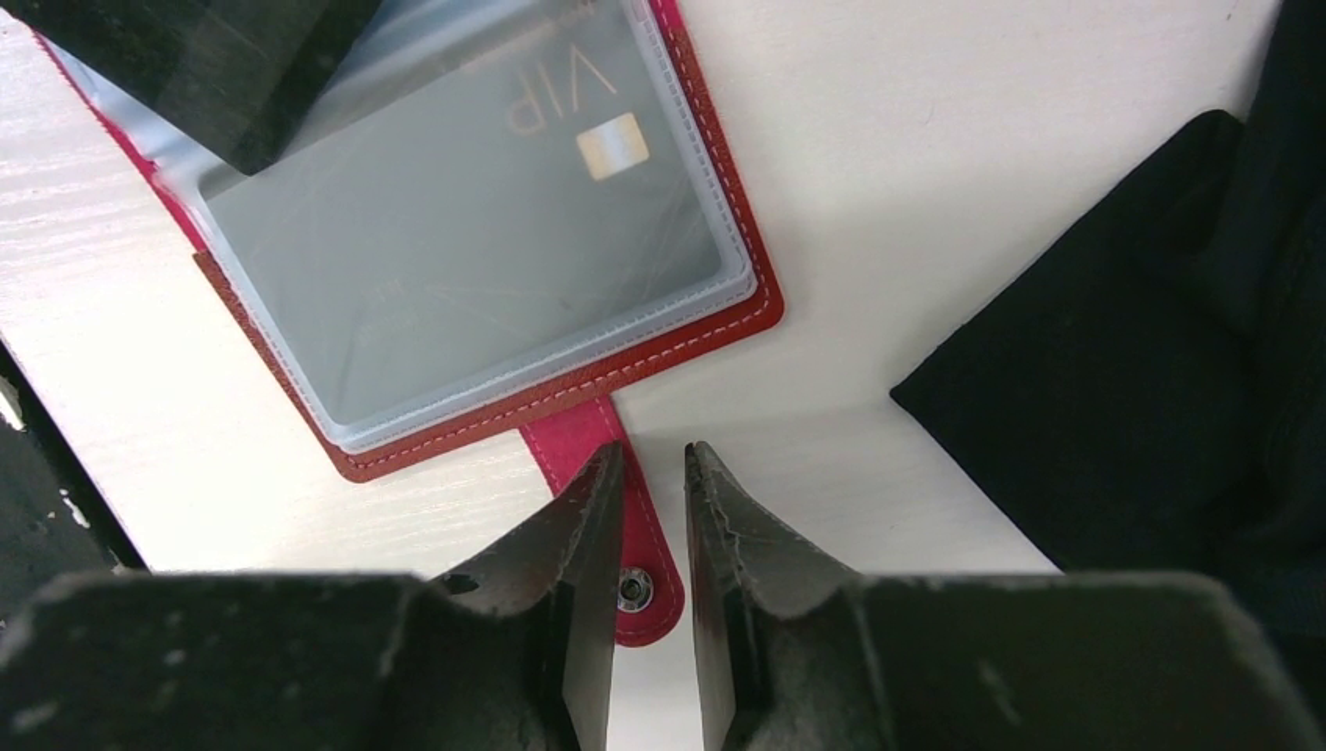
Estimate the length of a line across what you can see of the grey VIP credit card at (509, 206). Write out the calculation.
Real span ~ 9.1 cm
Endpoints: (251, 311), (694, 132)
Span in the image = sqrt((694 - 251)**2 + (311 - 132)**2) = 478 px
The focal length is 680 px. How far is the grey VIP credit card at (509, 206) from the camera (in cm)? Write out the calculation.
Depth = focal length * real span / span in the image = 680 * 9.1 / 478 = 12.9 cm
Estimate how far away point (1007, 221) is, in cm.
13.4
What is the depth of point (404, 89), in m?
0.115
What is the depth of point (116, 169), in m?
0.128
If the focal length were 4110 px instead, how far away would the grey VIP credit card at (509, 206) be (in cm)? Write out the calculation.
Depth = focal length * real span / span in the image = 4110 * 9.1 / 478 = 78.2 cm
